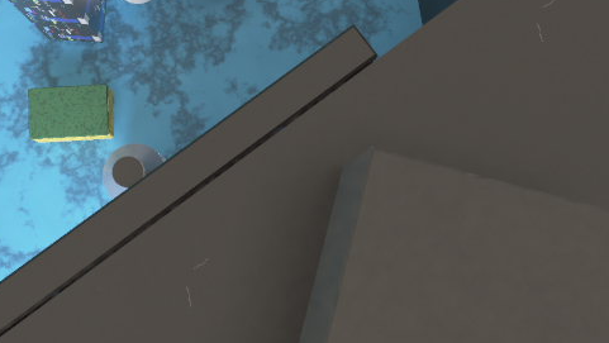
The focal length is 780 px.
[request] Tell me how far into the scene the point at (384, 249) sits, measured from the camera.
[reply] 204 mm
[request] How far off is the point at (450, 110) from whoever took this picture?
[reply] 272 mm
[request] How far is the sponge at (70, 113) from me, looking through this camera?
[reply] 854 mm
[request] Determine the distance from the point at (379, 130) to the sponge at (70, 113).
[reply] 652 mm
[request] please estimate depth for the point at (523, 301)
[reply] 206 mm
